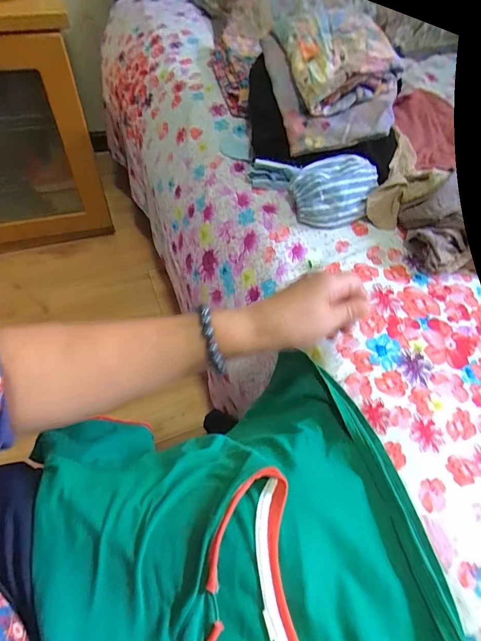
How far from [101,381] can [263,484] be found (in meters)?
0.170

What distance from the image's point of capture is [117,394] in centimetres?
32.2

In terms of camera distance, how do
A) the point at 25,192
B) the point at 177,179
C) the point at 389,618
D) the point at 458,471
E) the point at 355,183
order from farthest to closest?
1. the point at 25,192
2. the point at 177,179
3. the point at 355,183
4. the point at 458,471
5. the point at 389,618

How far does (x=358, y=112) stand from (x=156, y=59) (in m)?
0.450

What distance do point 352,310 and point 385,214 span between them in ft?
0.828

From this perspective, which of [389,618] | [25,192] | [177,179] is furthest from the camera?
[25,192]

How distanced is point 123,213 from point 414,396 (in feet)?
3.383

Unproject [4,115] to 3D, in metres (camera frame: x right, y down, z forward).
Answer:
(-0.509, -0.442, 0.814)

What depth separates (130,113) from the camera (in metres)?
0.823

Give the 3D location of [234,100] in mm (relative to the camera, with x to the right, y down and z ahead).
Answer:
(-11, -372, 632)

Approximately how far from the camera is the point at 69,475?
13.82 inches

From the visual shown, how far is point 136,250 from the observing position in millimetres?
1086

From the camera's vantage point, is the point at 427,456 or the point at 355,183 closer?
the point at 427,456

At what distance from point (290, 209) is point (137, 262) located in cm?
62.8

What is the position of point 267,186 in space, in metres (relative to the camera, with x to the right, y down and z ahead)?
(0.042, -0.203, 0.568)

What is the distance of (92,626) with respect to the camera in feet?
0.918

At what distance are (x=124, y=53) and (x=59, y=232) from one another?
46.5 centimetres

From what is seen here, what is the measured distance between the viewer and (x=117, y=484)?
35.1cm

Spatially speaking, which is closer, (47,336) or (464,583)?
(47,336)

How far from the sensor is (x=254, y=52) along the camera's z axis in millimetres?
677

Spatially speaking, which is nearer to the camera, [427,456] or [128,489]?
[128,489]

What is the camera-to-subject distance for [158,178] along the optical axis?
2.418 ft

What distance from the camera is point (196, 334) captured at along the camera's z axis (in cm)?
30.4
